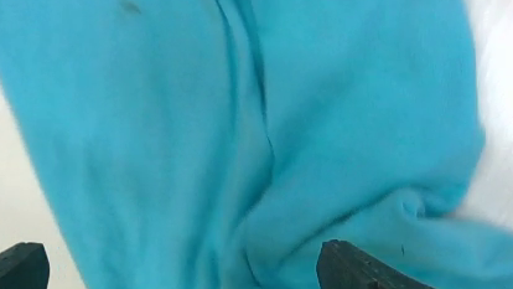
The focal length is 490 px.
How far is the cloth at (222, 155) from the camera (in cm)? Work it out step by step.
True size ≈ 19.8 cm
Edge pixels: (60, 224), (473, 51)
Size in pixels = √((473 − 60)² + (224 − 51)²) = 448 px
Distance from the camera = focal length × true size / size in pixels = 490 × 19.8 / 448 = 21.7 cm
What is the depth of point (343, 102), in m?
0.19
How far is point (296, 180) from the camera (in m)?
0.20
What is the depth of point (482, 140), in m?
0.18
